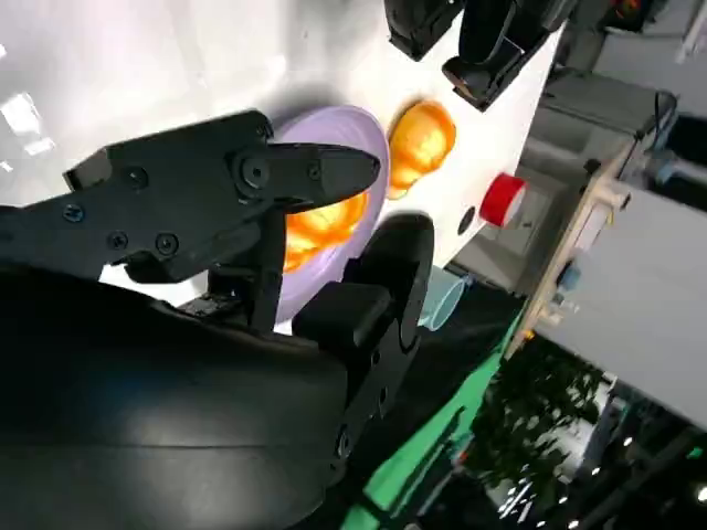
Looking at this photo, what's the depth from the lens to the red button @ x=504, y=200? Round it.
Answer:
76 cm
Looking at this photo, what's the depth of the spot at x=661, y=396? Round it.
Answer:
234 cm
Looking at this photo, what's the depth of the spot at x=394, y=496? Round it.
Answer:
99 cm
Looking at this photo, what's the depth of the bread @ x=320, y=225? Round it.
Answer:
32 cm
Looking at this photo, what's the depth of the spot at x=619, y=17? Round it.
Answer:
199 cm
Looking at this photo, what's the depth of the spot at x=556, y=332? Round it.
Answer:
251 cm
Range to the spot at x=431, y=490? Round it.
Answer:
142 cm
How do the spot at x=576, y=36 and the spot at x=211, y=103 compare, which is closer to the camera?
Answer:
the spot at x=211, y=103
